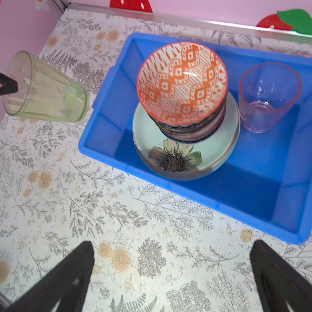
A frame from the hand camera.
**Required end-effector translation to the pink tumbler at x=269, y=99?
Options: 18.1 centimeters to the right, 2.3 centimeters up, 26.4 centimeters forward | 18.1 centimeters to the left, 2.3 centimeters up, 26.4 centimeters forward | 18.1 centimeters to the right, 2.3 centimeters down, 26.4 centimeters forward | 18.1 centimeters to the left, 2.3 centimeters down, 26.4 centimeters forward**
18.1 centimeters to the right, 2.3 centimeters up, 26.4 centimeters forward

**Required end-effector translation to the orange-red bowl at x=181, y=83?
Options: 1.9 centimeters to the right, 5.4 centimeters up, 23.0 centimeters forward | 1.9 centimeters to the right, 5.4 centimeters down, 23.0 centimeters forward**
1.9 centimeters to the right, 5.4 centimeters up, 23.0 centimeters forward

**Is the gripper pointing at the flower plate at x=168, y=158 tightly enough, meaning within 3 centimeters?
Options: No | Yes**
No

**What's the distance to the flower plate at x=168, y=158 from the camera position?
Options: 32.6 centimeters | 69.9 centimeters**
32.6 centimeters

